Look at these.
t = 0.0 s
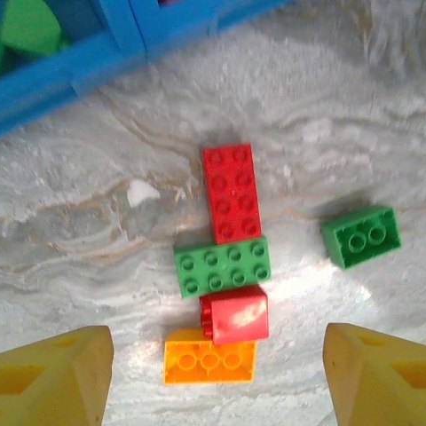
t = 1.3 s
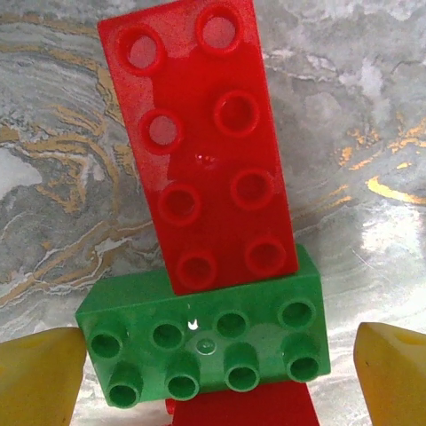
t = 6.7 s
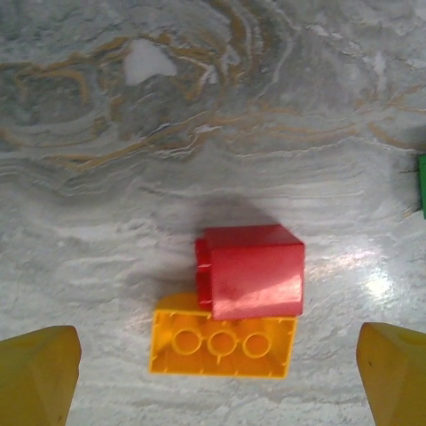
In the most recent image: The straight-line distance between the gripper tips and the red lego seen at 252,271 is 5.0 centimetres.
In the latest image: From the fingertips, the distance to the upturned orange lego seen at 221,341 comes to 6.9 centimetres.
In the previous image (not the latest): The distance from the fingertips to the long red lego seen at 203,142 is 5.3 centimetres.
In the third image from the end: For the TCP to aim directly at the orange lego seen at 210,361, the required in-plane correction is 0.4 centimetres to the left and 12.7 centimetres down.
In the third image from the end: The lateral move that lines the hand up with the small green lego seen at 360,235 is 10.1 centimetres to the right.
